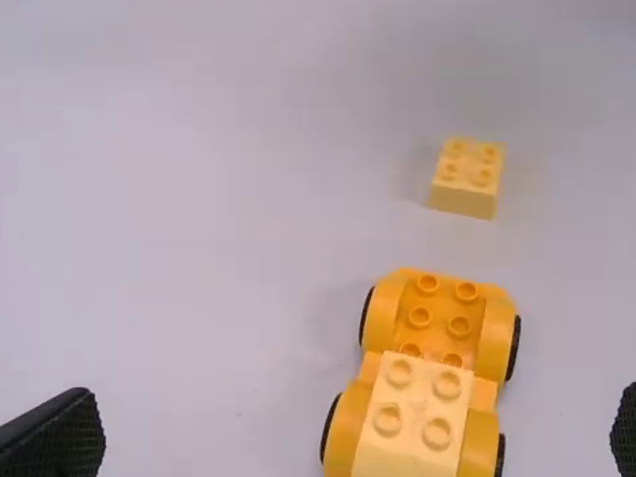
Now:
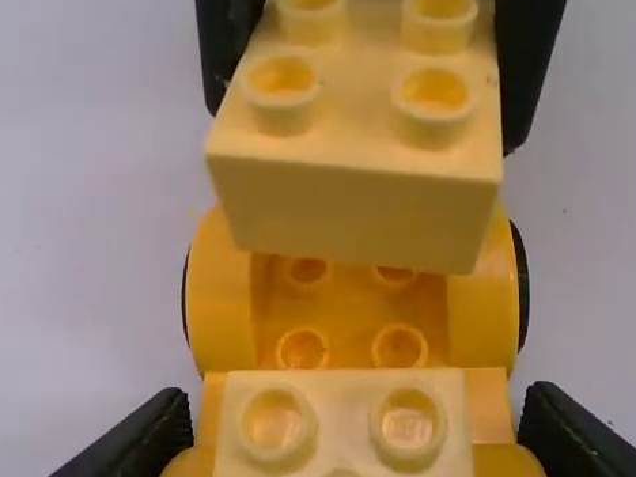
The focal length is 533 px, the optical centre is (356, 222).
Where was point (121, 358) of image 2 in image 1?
[323, 344]
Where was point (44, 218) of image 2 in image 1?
[282, 264]
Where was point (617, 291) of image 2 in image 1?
[583, 355]
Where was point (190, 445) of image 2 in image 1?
on the gripper
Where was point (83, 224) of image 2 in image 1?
[303, 271]
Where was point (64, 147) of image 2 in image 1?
[291, 224]
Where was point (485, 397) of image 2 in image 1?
moved
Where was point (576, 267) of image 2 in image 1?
[564, 338]
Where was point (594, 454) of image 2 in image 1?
on the gripper
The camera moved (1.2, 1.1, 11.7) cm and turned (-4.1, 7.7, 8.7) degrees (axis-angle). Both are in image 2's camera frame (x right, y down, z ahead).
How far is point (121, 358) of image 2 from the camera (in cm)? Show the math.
Same point in image 1: (323, 344)
Lens distortion: small
Without the rotation = (323, 344) rotated by (4.1, -7.7, -8.7) degrees = (267, 315)
Disparity in x = 267 - 121 = 146 px
Pixels from centre = 267 - 356 = -89 px
Depth = (focal length * move right - pixels from centre * move ahead) / disparity = (533 * 1.2 - (-89) * 11.7) / 146 = (639.6 - (-1041.3)) / 146 = 1680.9 / 146 = 11.5 cm
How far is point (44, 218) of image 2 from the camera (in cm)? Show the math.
Same point in image 1: (282, 264)
Lens distortion: small
Without the rotation = (282, 264) rotated by (4.1, -7.7, -8.7) degrees = (212, 243)
Disparity in x = 212 - 44 = 168 px
Pixels from centre = 212 - 356 = -144 px
Depth = (focal length * move right - pixels from centre * move ahead) / disparity = (533 * 1.2 - (-144) * 11.7) / 168 = (639.6 - (-1684.8)) / 168 = 2324.4 / 168 = 13.8 cm
